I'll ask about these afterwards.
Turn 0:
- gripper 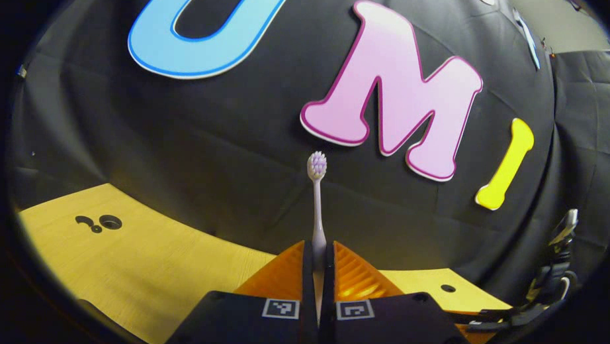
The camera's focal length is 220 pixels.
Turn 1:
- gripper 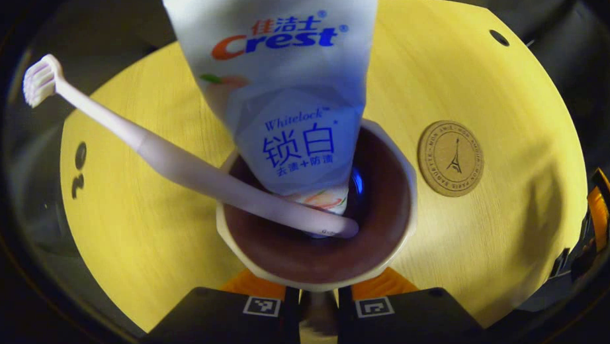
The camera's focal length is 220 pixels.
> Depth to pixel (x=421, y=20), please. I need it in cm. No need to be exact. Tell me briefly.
20 centimetres from the camera.
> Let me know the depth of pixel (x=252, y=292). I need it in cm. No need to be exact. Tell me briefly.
I'd estimate 8 centimetres.
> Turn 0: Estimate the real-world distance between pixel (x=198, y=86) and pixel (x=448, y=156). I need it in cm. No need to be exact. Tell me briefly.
Best guess: 49 centimetres.
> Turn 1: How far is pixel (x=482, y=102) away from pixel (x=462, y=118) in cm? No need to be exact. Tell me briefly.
Close to 6 centimetres.
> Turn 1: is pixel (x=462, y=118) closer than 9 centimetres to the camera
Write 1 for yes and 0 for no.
0
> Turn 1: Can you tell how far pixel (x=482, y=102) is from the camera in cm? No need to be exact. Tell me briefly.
Roughly 19 centimetres from the viewpoint.
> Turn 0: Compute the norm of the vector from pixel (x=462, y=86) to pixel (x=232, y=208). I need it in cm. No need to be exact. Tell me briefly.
Approximately 54 centimetres.
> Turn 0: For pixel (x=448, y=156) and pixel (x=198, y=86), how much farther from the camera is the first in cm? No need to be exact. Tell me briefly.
It's 8 centimetres farther away.
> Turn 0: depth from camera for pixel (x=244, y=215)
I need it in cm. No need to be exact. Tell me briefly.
I'd say 38 centimetres.
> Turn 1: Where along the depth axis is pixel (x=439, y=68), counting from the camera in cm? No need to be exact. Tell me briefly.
19 centimetres.
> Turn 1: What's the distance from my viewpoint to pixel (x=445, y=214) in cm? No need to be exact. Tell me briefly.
18 centimetres.
